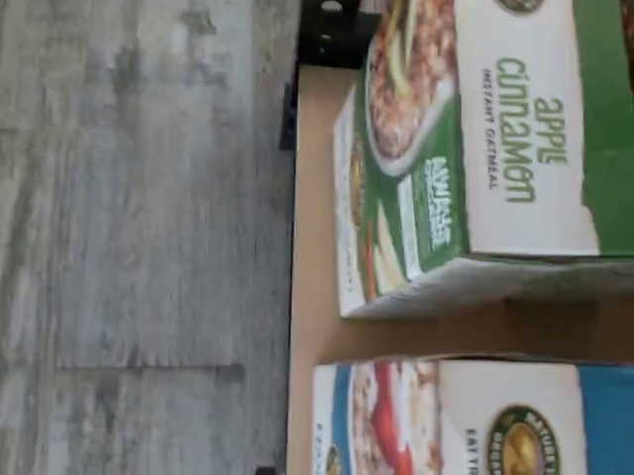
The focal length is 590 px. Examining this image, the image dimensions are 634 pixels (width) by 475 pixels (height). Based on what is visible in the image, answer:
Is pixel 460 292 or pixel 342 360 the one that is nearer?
pixel 460 292

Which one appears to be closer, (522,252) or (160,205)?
(522,252)

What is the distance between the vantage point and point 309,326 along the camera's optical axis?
0.370 metres

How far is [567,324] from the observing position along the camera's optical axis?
387 mm

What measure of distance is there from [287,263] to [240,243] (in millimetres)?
39

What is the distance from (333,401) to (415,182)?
12.4 centimetres

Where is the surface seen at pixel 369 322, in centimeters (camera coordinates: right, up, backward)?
(2.7, -4.6, -37.1)

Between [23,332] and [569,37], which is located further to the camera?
[23,332]

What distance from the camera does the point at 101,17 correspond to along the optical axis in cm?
48.7

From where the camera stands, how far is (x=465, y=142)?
7.25 inches

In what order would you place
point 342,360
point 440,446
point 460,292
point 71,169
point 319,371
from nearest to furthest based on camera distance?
point 440,446 < point 460,292 < point 319,371 < point 342,360 < point 71,169

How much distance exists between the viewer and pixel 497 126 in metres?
0.187

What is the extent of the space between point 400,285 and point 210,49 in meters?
0.332

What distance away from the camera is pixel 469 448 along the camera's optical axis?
163mm

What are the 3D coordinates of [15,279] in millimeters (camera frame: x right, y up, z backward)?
(-223, -22, -433)

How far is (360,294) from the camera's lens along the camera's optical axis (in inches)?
12.00

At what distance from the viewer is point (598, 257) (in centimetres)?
18.5

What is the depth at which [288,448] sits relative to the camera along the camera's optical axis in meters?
0.357

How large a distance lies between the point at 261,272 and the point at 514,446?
1.012 ft

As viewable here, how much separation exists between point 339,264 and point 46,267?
225mm

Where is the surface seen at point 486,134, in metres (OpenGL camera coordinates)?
(0.050, 0.035, -0.186)

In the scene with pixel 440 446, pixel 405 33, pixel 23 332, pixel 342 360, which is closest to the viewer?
pixel 440 446
